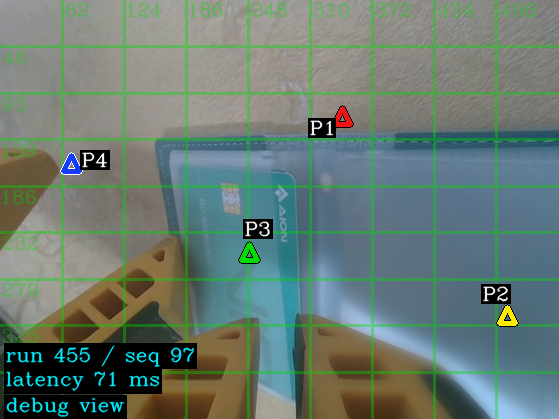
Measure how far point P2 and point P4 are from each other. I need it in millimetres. 224
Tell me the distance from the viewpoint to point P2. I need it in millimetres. 88
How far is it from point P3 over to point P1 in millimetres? 56
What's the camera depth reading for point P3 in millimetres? 123
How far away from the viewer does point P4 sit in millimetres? 204
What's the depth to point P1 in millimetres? 103
